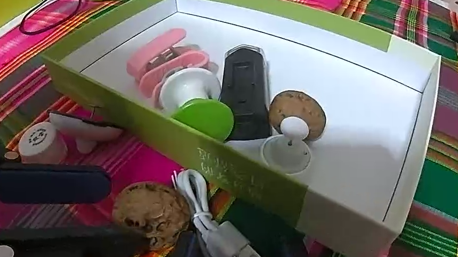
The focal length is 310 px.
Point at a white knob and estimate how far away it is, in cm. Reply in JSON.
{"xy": [295, 129], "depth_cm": 12.7}
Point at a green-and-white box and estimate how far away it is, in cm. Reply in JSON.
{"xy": [372, 81], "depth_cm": 19.8}
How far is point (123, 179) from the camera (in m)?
0.154
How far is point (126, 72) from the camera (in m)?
0.212
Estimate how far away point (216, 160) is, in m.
0.129
